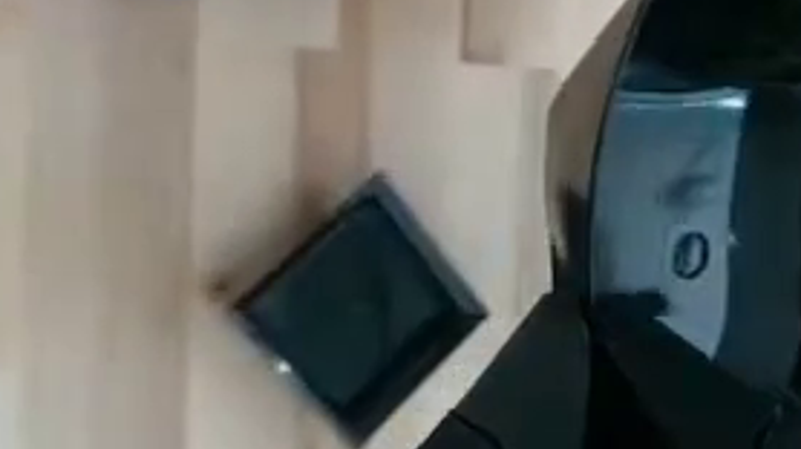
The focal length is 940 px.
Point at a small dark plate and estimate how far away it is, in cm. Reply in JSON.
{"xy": [364, 306], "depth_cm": 29.8}
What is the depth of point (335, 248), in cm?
29.1
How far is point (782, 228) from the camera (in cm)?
15.2
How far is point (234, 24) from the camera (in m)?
0.279
